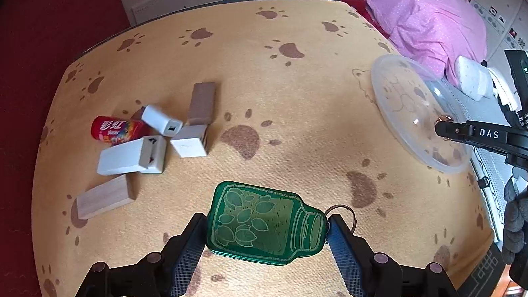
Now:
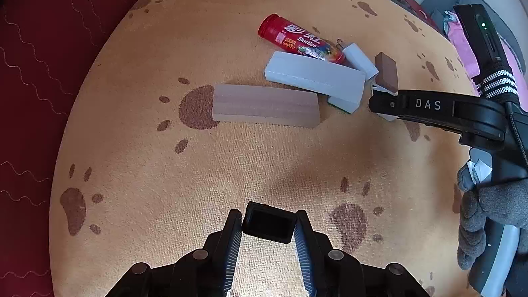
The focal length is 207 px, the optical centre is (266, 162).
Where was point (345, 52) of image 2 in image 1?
[144, 119]
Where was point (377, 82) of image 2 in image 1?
[188, 123]
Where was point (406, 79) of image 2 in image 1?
[240, 89]
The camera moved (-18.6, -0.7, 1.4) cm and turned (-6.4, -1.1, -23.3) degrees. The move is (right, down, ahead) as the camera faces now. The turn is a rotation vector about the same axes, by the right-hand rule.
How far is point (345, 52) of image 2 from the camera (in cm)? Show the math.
Same point in image 1: (144, 119)
Lens distortion: too large to triangulate
Depth ≈ 18.4 cm
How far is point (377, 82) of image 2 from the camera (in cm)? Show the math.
Same point in image 1: (188, 123)
Lens distortion: too large to triangulate
Depth ≈ 20.4 cm
